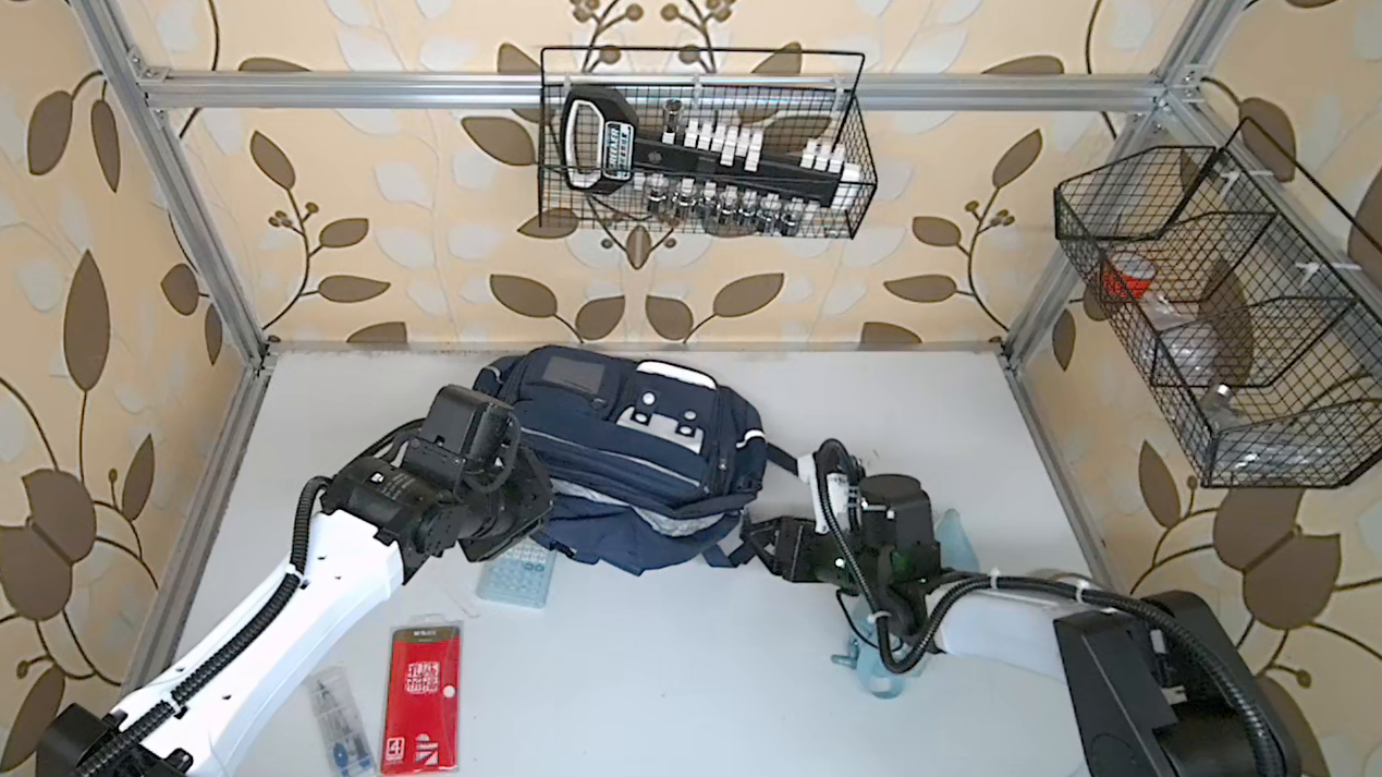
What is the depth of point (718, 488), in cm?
93.6
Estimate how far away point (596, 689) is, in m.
0.896
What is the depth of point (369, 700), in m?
0.888
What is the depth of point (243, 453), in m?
1.125
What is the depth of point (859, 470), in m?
0.846
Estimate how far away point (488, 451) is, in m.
0.629
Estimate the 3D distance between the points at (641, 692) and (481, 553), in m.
0.294
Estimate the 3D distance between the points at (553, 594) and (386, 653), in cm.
20.5
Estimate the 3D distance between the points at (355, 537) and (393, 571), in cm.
3.4
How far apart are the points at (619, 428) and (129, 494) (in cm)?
59.0
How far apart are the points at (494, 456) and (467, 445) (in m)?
0.035
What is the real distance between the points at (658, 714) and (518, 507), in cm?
33.5
